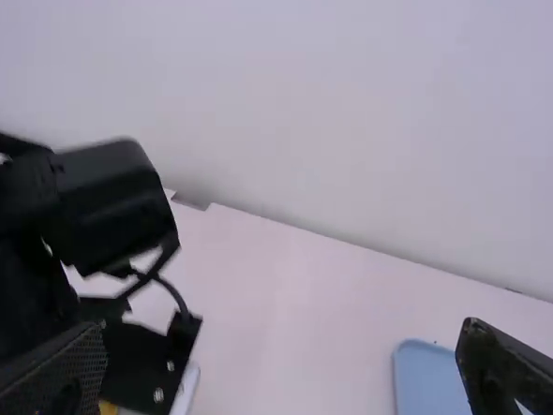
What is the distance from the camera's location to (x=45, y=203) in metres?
0.166

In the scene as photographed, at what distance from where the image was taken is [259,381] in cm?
39.6

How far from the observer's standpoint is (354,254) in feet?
2.004

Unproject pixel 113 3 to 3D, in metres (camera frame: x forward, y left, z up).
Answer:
(0.529, 0.237, 0.298)

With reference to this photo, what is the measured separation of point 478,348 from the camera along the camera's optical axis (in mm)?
85

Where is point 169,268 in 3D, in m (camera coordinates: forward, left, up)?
(0.501, 0.146, -0.083)

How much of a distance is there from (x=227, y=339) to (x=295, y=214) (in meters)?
0.278

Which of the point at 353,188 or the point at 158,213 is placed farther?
the point at 353,188

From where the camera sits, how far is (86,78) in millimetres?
602

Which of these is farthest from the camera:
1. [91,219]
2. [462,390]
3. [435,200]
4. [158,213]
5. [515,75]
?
[435,200]

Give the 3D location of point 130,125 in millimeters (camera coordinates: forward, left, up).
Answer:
(631, 251, 141)

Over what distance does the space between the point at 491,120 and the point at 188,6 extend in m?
0.448

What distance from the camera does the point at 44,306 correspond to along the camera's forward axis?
0.194 metres

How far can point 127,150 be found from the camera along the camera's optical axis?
19.6cm

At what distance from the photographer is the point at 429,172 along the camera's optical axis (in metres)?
0.558

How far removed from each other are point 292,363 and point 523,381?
1.254 ft

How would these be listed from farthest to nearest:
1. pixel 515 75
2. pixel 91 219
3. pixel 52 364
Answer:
1. pixel 515 75
2. pixel 91 219
3. pixel 52 364

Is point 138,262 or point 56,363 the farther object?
point 138,262

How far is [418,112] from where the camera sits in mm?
517

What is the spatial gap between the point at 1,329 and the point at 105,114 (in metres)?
0.522

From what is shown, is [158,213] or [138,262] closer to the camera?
[158,213]

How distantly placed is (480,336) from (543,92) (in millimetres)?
518

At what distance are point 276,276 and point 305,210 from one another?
0.155m
